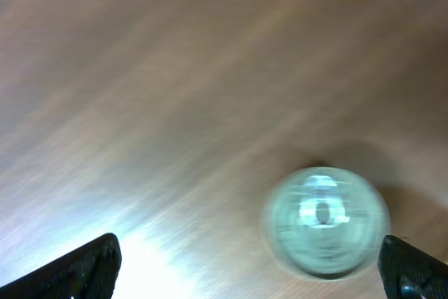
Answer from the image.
To line the gripper up with the round container at x=325, y=221, it needs to move 58 mm to the right.
Counting only the direction the gripper points, the round container at x=325, y=221 is ahead of the jaw tips by 93 mm.
